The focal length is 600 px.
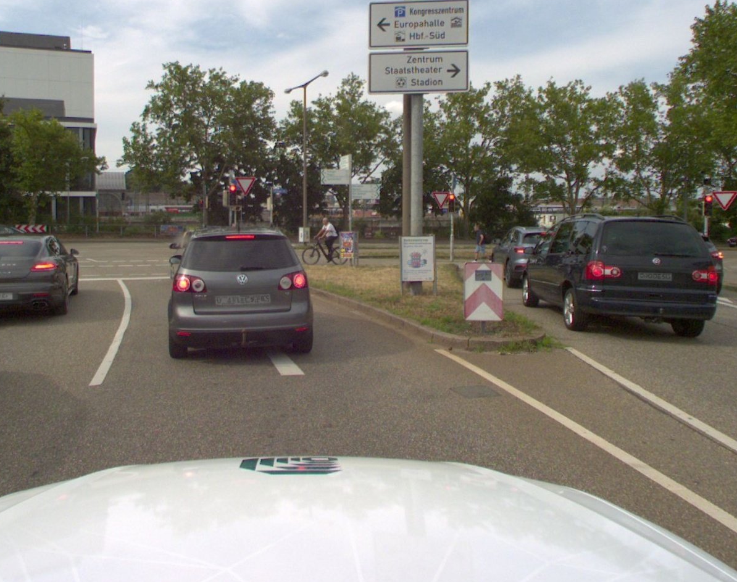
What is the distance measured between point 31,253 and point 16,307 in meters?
1.26

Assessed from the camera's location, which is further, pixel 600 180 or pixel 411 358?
pixel 600 180

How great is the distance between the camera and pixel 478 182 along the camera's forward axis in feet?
193

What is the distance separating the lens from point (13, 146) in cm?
3926

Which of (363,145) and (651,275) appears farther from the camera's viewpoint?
(363,145)

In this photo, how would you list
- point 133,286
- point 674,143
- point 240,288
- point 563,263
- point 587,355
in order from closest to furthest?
1. point 240,288
2. point 587,355
3. point 563,263
4. point 133,286
5. point 674,143

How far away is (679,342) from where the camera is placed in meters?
8.82

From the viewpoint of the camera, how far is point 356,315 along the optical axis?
10.2 m

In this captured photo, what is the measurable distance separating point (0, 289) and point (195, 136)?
3483cm

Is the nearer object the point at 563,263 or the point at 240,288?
the point at 240,288

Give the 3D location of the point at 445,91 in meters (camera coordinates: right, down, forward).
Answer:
(1.39, -3.76, 11.40)

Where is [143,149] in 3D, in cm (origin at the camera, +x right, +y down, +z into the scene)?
(-1686, -1039, 4193)

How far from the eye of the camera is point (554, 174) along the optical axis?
5929 cm

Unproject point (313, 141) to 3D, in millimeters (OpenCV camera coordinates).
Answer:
(-4391, -11411, 45316)

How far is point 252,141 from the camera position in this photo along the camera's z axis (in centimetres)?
4278

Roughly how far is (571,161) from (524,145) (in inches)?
513

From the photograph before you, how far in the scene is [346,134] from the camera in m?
44.8

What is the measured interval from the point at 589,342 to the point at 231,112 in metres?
36.7

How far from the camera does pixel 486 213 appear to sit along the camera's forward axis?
2245 inches

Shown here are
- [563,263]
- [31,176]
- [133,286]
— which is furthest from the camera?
[31,176]

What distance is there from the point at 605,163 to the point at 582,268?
51152 mm

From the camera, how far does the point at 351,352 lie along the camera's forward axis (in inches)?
289

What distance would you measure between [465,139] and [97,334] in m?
45.9
